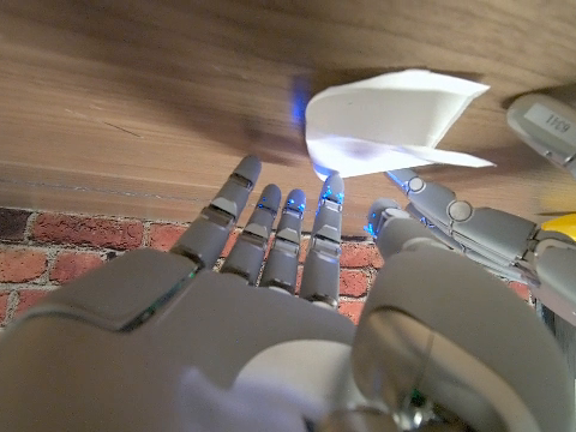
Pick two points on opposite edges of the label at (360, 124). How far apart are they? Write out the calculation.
Real size ≈ 7.4 cm
Edge pixels: (305, 129), (458, 117)
Size in pixels = √((458 − 305)² + (129 − 117)²) = 153 px
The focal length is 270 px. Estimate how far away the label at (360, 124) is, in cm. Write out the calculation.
Depth = focal length × real size / size in pixels = 270 × 7.4 / 153 = 13.1 cm
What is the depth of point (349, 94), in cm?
11.5
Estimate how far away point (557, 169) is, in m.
0.19
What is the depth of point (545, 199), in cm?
27.1
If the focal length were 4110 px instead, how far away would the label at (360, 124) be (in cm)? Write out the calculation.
Depth = focal length × real size / size in pixels = 4110 × 7.4 / 153 = 198.8 cm
